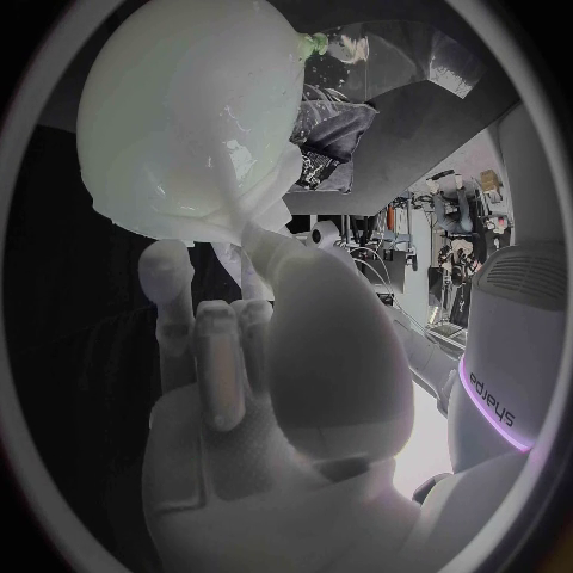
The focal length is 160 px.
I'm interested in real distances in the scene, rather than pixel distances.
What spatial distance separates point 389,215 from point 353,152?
4.910 feet

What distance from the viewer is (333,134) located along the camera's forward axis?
0.206m

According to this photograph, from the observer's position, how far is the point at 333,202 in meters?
0.508

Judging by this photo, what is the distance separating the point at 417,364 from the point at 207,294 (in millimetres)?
1047

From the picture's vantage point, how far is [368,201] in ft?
1.527

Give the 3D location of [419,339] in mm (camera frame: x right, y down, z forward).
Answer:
(412, 129, 367)

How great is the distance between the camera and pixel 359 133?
19.6 centimetres

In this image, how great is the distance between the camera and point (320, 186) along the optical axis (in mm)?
389

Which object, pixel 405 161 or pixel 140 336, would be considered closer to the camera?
pixel 405 161

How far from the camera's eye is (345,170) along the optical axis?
310mm

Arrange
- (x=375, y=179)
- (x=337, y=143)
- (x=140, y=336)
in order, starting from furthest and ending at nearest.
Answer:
(x=140, y=336) > (x=375, y=179) > (x=337, y=143)

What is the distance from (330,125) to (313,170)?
0.100 meters

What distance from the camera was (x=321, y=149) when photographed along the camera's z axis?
9.52 inches

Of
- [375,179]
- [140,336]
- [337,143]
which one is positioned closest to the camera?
[337,143]

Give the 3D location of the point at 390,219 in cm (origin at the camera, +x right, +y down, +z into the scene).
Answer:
(109.6, -53.8, 134.8)

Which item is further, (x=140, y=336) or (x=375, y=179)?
(x=140, y=336)

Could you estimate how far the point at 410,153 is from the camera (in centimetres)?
20.7

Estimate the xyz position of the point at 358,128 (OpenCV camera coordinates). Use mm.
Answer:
(118, -194, 185)

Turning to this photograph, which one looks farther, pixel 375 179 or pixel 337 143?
pixel 375 179

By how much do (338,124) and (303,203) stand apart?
0.356 meters

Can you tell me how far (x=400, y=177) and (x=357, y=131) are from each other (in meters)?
0.195

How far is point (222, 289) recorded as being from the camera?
3.666 ft

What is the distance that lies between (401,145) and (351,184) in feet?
0.566
